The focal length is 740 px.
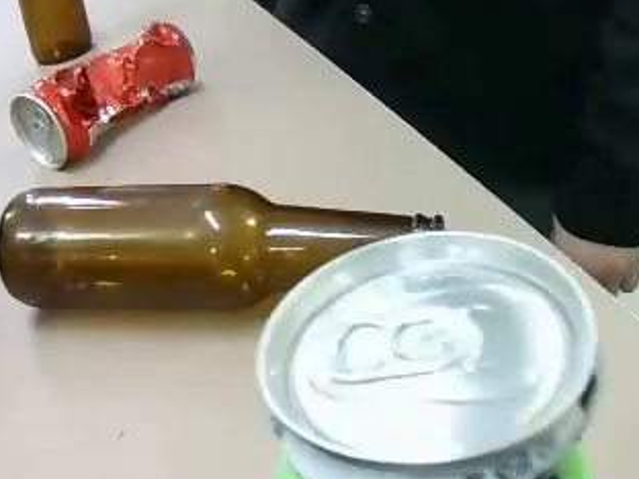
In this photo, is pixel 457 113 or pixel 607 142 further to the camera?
pixel 457 113

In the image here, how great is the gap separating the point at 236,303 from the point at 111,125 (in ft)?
0.69

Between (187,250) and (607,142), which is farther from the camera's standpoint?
(607,142)

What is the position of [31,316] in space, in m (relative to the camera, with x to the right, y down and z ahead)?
(-0.139, 0.036, 0.336)

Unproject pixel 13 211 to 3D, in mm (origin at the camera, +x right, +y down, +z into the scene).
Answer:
(-139, -13, 314)

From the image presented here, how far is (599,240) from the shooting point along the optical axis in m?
0.56

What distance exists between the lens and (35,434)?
278 millimetres

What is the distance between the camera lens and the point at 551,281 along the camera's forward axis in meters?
0.11

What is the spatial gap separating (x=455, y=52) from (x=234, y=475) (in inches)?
16.38

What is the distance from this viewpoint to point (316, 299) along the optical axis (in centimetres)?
11.8

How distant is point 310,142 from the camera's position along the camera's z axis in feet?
1.41

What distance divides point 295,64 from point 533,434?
1.497 feet

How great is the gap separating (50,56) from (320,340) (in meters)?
0.56

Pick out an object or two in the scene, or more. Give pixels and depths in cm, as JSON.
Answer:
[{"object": "red can", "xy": [99, 93], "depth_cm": 45.3}, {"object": "black can", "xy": [431, 355], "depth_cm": 10.5}]

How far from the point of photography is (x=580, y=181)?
550mm

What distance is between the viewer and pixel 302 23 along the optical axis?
0.65m

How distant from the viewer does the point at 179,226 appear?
0.996 feet

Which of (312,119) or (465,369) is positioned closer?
(465,369)
